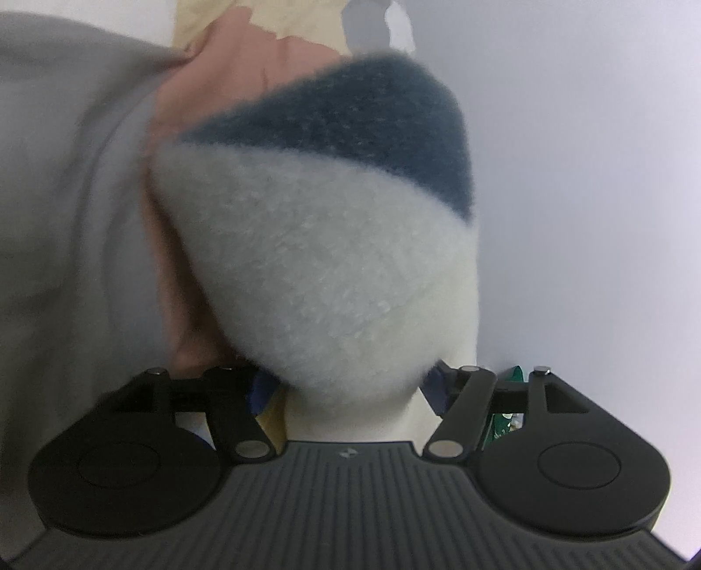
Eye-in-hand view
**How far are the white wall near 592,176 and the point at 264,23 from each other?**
1.105 meters or so.

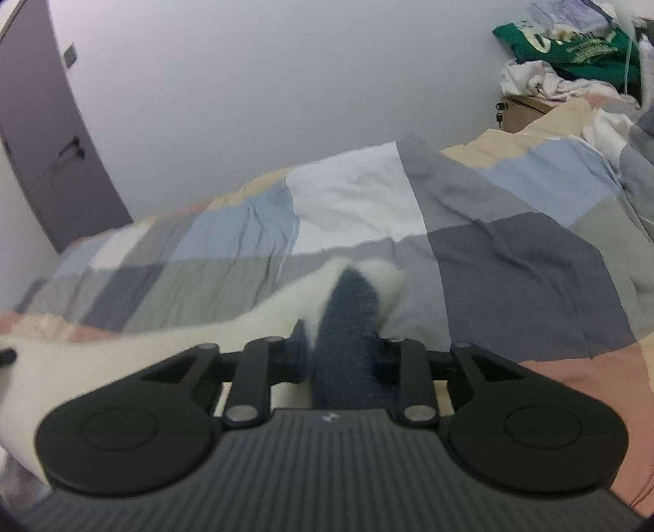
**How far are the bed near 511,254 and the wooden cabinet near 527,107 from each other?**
0.686 meters or so.

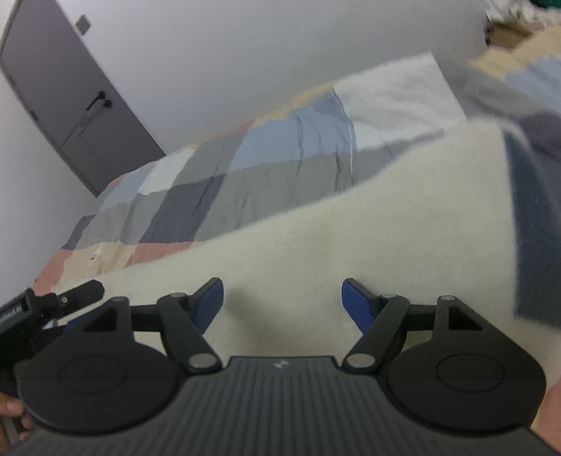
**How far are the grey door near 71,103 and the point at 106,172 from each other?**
0.564 meters or so.

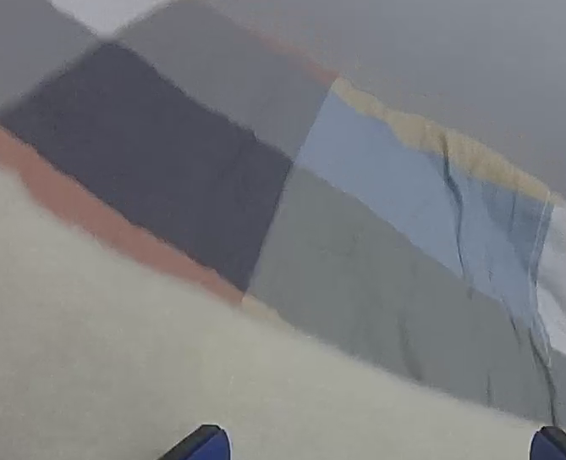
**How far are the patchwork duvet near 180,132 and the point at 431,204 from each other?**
0.233 meters or so.

